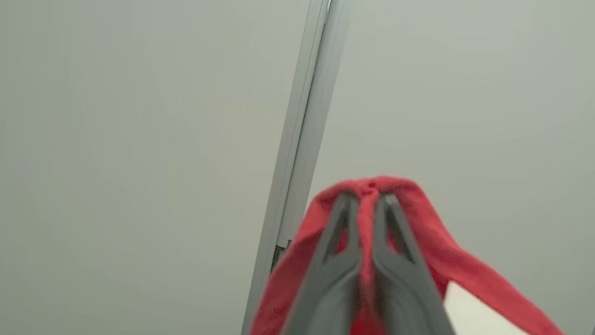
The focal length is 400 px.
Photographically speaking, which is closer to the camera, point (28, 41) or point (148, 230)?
point (28, 41)

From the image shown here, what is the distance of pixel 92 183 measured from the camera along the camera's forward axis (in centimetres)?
60.5

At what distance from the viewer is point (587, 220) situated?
0.94 meters

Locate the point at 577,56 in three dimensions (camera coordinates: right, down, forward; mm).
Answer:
(639, -260, 814)

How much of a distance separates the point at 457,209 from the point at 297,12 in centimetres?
50.2

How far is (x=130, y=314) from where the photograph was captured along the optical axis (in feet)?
2.15

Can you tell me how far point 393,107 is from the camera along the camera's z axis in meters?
0.71

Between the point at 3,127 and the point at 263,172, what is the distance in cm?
33.5

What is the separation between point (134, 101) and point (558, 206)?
3.081ft

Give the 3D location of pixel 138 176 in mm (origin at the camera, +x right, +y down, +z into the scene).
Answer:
(-225, 14, 621)

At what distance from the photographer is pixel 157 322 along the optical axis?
67.1 centimetres

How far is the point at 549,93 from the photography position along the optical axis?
812mm

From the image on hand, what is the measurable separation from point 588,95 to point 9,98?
3.590 feet

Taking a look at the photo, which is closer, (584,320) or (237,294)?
(237,294)

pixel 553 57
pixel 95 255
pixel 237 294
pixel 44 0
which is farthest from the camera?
pixel 553 57

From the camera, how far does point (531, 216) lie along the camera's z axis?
0.87 meters

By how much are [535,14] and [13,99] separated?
0.90 m

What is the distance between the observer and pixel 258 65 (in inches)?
25.10

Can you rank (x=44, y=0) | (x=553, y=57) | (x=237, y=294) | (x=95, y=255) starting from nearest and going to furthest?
(x=44, y=0), (x=95, y=255), (x=237, y=294), (x=553, y=57)

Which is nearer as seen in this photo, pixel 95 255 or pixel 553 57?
pixel 95 255

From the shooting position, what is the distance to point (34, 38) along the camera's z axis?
554 mm

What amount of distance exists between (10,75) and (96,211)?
7.86 inches

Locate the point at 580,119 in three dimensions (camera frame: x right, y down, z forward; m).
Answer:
(0.684, -0.119, 0.858)
